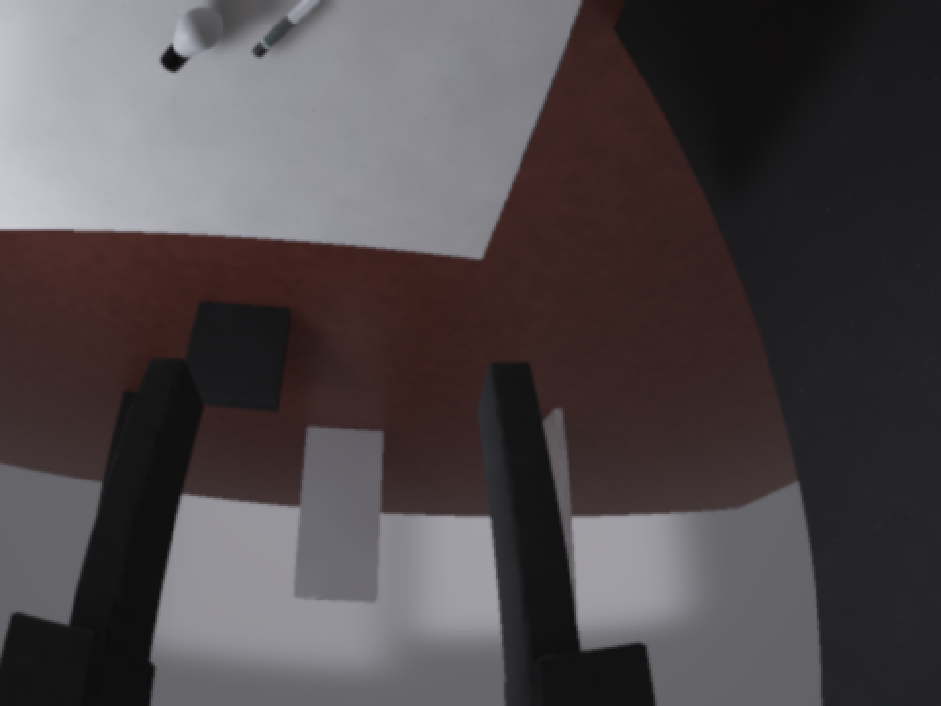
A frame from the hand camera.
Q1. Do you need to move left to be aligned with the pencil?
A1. yep

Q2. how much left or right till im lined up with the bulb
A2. It comes to 104 millimetres to the left.

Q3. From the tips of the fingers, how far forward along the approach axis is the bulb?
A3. 225 millimetres from the fingertips.

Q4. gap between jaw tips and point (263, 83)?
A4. It's 275 millimetres.

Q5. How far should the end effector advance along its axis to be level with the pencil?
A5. Roughly 246 millimetres ahead of the tips.

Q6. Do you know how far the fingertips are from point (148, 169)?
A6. About 348 millimetres from point (148, 169).

